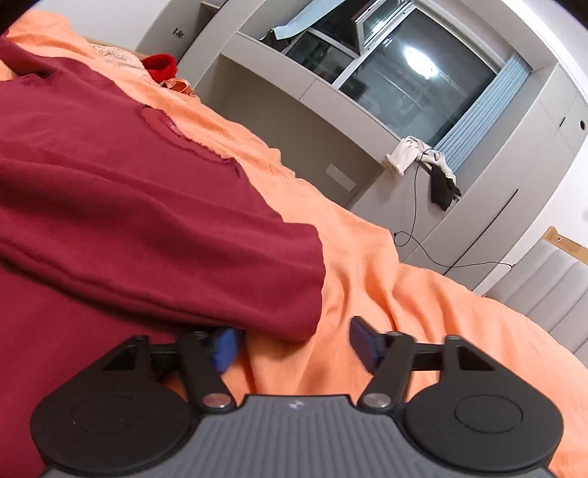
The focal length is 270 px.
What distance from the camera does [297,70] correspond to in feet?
4.668

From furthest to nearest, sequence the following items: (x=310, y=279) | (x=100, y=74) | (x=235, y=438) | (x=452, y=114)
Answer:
(x=452, y=114), (x=100, y=74), (x=310, y=279), (x=235, y=438)

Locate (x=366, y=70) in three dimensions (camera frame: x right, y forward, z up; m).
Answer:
(0.629, 2.016, 1.708)

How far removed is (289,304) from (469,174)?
1919 millimetres

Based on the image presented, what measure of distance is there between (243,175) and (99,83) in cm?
28.5

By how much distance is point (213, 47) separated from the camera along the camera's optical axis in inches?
56.49

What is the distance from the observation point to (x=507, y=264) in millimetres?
1437

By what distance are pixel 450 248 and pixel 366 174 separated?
0.891 m

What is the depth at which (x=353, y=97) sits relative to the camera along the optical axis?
2.135 m

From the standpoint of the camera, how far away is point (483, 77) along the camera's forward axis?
1758mm

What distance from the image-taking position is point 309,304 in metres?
0.159

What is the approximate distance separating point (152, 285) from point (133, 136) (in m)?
0.198

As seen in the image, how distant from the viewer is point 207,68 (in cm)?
150.0

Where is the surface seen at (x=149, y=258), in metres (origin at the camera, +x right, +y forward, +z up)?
(-0.074, 0.121, -0.001)

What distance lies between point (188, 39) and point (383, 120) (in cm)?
189.0

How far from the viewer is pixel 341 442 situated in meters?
0.047

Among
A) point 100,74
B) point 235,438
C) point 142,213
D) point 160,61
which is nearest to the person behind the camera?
point 235,438

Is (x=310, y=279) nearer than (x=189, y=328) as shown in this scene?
No

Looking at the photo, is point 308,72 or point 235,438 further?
point 308,72

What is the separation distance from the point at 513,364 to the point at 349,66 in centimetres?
244.4

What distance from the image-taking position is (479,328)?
28.0cm

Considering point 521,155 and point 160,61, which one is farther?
point 521,155

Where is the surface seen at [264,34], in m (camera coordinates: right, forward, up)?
(-0.261, 1.591, 1.744)
